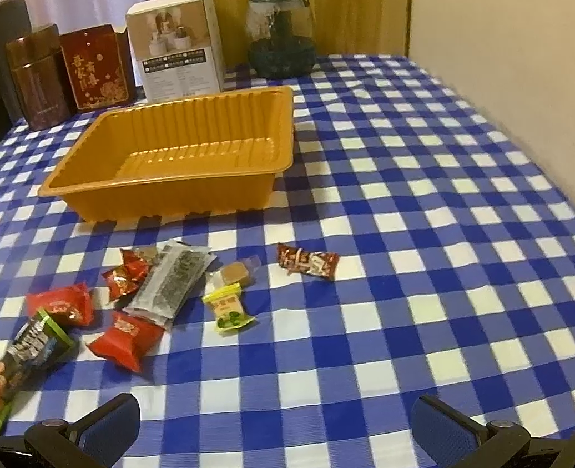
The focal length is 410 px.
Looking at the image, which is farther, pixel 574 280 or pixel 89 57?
pixel 89 57

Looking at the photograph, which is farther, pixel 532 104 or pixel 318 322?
pixel 532 104

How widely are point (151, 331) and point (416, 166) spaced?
355 mm

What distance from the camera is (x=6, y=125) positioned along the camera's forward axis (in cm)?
84.5

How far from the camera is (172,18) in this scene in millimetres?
602

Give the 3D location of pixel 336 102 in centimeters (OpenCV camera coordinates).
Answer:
(7.6, -21.0, 63.5)

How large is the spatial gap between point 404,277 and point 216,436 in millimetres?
203

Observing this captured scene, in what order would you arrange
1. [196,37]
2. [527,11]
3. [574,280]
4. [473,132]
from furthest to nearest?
[196,37] → [473,132] → [527,11] → [574,280]

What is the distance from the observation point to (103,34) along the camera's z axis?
0.624 meters

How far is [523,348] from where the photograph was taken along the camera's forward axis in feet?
0.917

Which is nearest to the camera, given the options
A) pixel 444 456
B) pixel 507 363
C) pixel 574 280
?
pixel 444 456

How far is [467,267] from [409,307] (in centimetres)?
7.7

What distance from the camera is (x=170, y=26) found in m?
0.611

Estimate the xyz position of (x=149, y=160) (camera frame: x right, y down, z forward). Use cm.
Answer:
(-18.7, -10.5, 54.5)

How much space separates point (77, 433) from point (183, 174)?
31.8 centimetres

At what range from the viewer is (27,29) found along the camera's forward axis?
0.901 metres

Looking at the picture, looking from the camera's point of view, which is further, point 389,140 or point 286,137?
point 389,140

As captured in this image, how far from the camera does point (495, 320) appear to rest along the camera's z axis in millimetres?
304

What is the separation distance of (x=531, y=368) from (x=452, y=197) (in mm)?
220

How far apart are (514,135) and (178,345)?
0.532 metres

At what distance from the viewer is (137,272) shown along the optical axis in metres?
0.348

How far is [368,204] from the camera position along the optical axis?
1.413 feet

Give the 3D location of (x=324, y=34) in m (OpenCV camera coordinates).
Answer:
(0.079, -0.420, 0.800)
